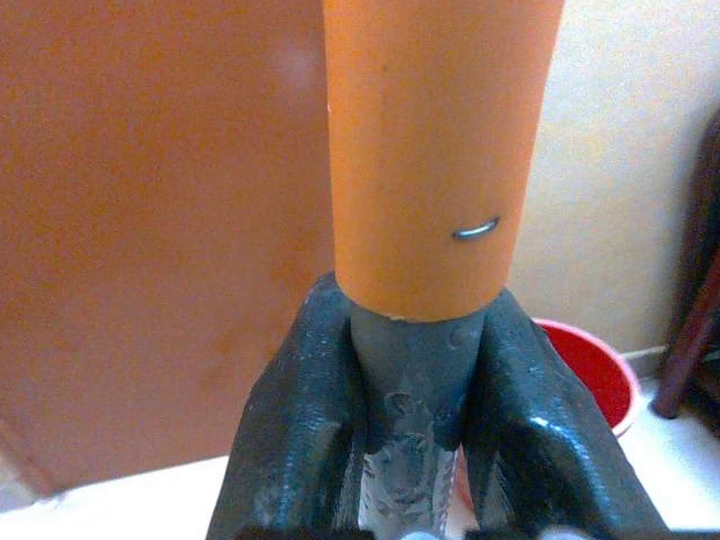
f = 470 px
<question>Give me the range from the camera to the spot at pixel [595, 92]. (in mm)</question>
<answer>661</answer>
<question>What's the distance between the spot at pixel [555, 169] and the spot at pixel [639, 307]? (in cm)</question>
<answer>40.6</answer>
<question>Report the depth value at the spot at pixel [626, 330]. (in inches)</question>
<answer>37.8</answer>
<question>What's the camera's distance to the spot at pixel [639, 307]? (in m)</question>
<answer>0.929</answer>
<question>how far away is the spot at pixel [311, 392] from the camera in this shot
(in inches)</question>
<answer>2.5</answer>
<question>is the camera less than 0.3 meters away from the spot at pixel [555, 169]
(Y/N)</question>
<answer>N.</answer>
